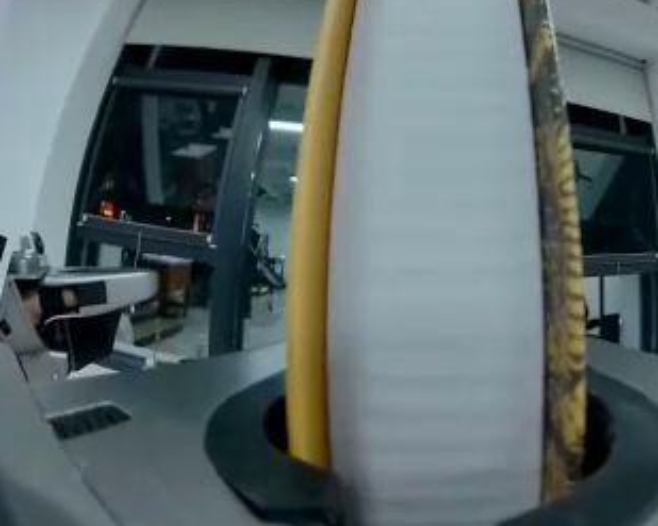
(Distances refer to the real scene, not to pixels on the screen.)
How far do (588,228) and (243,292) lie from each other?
6.614 feet

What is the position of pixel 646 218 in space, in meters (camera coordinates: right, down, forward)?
(2.087, -0.150, 1.479)

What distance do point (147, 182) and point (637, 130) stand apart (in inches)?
126.49

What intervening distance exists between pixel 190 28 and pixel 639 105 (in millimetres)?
3053

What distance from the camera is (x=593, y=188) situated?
1517 mm

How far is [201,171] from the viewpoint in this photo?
1.744 m

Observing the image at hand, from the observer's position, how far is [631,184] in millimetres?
1484

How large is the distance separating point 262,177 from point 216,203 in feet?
1.029

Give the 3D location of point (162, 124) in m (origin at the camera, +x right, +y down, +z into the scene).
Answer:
(-0.990, -0.711, 1.752)

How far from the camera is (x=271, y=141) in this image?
185.0 centimetres

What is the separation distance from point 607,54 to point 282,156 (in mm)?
2381

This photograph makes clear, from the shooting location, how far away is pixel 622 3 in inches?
41.01

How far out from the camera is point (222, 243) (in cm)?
164.8

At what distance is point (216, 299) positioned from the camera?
5.421 ft

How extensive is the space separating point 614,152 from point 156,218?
9.295 ft

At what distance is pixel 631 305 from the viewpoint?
176.0 cm

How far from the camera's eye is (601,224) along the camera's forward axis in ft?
5.000

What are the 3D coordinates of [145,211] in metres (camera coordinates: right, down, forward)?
(-1.019, -0.226, 1.795)
